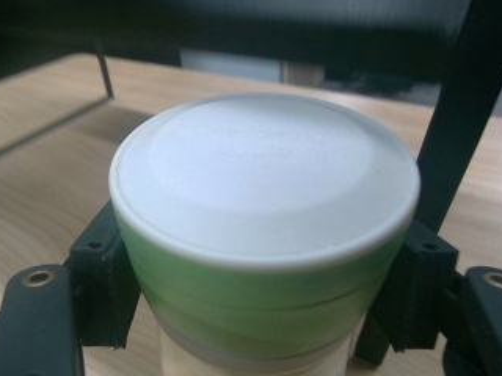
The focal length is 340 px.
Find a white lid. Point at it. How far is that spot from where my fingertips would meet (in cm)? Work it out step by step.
Where the fingertips would meet: at (240, 214), depth ≈ 11.2 cm
White lid: at (264, 180), depth ≈ 5.8 cm
Forward = object depth − fingertip depth = 5.8 − 11.2 = -5.4 cm
Right of the fingertips ≈ 0.0 cm
Down from the fingertips ≈ -1.0 cm
Total distance = √(forward² + right² + down²) = √((-5.4)² + 0.0² + (-1.0)²) = 5.5 cm
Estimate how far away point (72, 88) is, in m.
0.52
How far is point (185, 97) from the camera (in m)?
0.46
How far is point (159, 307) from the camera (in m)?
0.06
